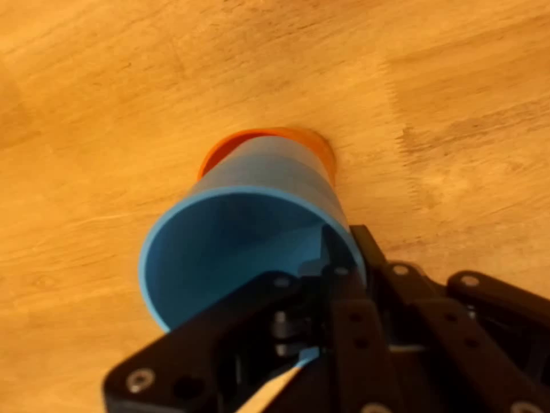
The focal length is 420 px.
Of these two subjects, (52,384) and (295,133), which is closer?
(295,133)

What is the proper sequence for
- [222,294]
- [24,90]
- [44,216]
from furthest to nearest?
[44,216]
[24,90]
[222,294]

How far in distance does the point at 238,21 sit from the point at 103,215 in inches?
7.94

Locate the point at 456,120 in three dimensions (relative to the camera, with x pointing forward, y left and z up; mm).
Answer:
(269, -116, 55)

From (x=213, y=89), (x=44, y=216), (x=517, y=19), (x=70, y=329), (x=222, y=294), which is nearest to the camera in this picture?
(x=222, y=294)

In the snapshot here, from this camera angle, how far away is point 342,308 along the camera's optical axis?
0.100 meters

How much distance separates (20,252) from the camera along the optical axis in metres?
0.413

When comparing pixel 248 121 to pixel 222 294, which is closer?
pixel 222 294

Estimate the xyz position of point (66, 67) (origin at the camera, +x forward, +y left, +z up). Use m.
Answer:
(0.332, 0.164, 0.109)

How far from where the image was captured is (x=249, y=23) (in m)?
0.284

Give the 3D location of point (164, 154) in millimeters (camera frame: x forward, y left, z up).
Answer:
(334, 87, 42)

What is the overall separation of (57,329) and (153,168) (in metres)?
0.224

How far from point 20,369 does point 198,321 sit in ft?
1.595

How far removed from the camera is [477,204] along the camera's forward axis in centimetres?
28.2

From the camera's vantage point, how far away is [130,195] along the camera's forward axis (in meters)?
0.356

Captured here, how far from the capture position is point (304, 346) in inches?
4.88

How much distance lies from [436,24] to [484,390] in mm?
239

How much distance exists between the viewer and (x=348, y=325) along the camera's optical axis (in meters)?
0.094

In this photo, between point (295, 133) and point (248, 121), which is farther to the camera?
point (248, 121)

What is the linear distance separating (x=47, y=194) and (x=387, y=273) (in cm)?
34.9

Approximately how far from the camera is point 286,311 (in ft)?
0.377

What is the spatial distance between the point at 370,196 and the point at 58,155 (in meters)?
0.265

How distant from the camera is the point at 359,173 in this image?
297 millimetres
